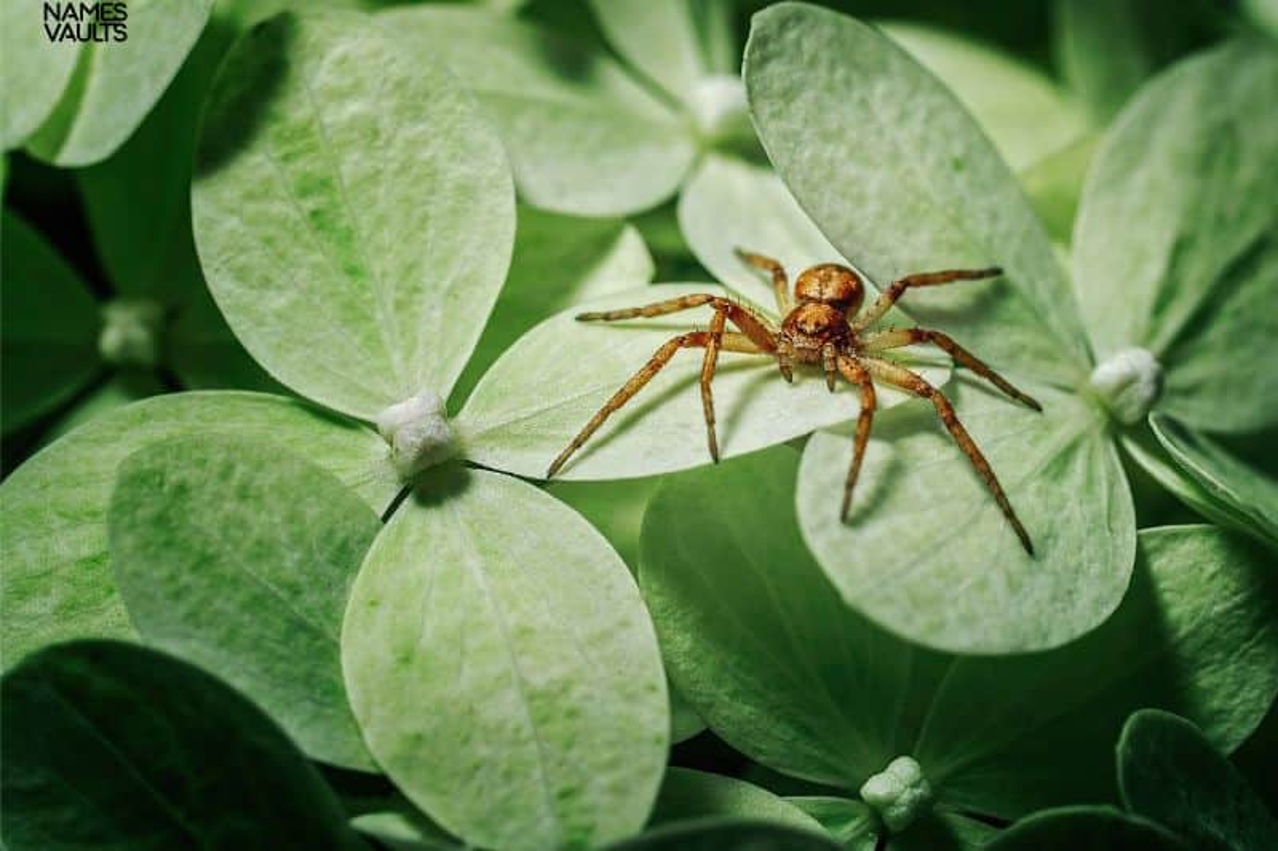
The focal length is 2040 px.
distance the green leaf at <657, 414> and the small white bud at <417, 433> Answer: Roughly 10 millimetres
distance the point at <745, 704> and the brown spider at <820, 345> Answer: Roughly 16 millimetres
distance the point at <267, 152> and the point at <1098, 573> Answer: Roughly 38 millimetres
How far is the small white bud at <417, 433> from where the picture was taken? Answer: Roughly 82 millimetres
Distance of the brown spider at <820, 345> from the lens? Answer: Roughly 88 millimetres
